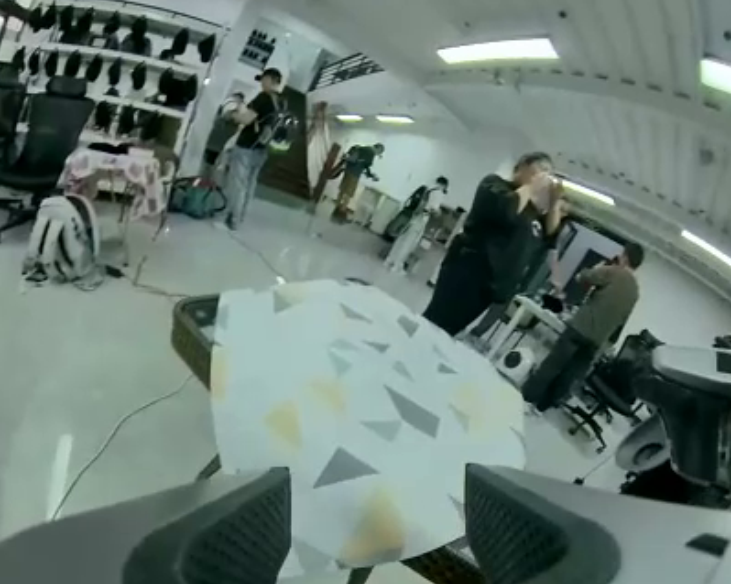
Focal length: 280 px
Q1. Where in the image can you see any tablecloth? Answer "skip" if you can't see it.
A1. (354, 390)

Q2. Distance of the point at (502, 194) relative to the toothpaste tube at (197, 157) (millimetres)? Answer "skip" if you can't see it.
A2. skip

